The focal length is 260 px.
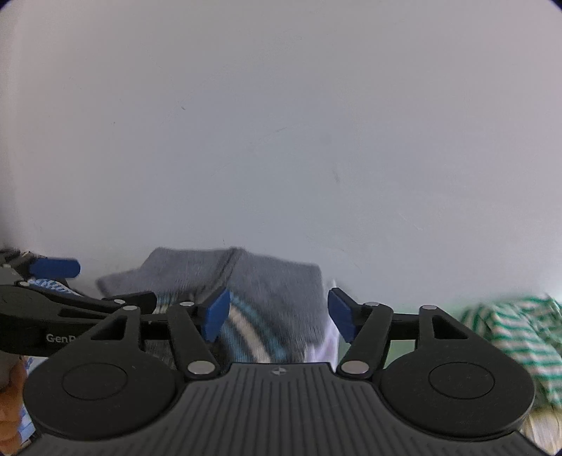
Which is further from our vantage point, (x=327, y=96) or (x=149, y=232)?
(x=149, y=232)

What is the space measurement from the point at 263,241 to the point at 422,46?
1.179 feet

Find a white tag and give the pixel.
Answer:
[330,340]

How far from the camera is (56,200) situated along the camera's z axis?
44.0 centimetres

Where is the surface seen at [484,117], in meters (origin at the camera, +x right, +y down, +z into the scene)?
(0.286, -0.156, 0.260)

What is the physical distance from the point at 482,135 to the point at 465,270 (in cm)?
20.5

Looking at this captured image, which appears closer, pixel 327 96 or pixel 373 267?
pixel 327 96

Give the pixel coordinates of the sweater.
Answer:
[245,277]

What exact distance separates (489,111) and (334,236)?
30.1cm

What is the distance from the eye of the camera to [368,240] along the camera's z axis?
34.5 cm

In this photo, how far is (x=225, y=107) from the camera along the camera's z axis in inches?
12.64

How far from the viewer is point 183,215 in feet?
1.27

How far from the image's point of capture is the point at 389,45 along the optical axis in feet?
0.84

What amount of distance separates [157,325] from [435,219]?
0.35 meters

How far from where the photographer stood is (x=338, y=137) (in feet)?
1.02

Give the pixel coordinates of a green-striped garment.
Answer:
[516,333]

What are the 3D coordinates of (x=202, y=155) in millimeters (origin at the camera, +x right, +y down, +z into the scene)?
(-110, -104, 350)

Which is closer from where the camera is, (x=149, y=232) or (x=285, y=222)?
(x=285, y=222)

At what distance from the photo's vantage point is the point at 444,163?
0.29 metres

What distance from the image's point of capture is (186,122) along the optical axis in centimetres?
33.7
